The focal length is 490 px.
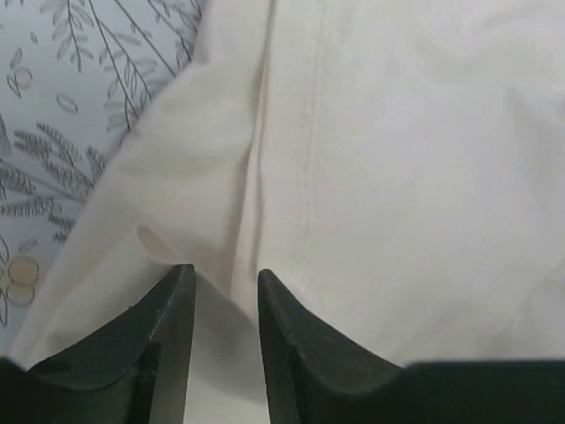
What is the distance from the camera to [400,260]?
0.20 m

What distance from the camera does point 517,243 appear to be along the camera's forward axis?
0.22 m

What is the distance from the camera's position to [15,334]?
163 millimetres

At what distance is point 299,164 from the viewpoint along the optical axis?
0.589 feet

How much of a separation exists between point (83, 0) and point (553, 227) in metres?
0.21

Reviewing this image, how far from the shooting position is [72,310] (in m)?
0.17

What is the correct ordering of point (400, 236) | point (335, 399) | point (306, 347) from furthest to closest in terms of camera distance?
1. point (400, 236)
2. point (306, 347)
3. point (335, 399)

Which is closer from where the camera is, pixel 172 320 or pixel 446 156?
pixel 172 320

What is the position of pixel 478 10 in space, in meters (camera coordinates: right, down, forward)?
(0.079, -0.082, 0.207)

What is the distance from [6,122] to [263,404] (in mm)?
143

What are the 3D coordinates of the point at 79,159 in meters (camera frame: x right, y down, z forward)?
(-0.072, -0.019, 0.165)

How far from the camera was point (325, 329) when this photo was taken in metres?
0.10

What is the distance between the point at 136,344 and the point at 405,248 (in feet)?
0.46

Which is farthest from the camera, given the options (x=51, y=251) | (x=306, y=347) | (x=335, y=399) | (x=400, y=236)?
(x=400, y=236)

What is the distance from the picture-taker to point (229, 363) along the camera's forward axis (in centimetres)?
18.7

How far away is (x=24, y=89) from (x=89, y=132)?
0.084ft

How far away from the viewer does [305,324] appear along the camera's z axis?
9.9cm

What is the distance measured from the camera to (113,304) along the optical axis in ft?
0.56

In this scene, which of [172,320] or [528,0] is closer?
[172,320]

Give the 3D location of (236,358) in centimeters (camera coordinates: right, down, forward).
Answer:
(-1.8, 5.7, 18.7)

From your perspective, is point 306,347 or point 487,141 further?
point 487,141

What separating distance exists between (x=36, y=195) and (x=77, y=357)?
0.10 metres

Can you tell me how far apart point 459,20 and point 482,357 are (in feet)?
0.46
